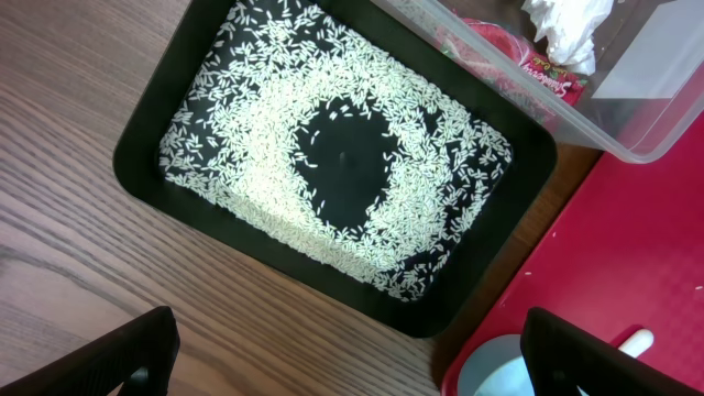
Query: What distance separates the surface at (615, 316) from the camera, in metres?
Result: 0.348 metres
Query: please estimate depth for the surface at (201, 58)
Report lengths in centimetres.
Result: 25.1 centimetres
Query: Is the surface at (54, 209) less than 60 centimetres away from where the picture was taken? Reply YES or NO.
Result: YES
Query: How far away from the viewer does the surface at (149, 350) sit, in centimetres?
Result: 8.2 centimetres
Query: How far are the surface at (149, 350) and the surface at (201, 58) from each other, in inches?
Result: 8.8 inches
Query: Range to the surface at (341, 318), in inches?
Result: 12.4 inches
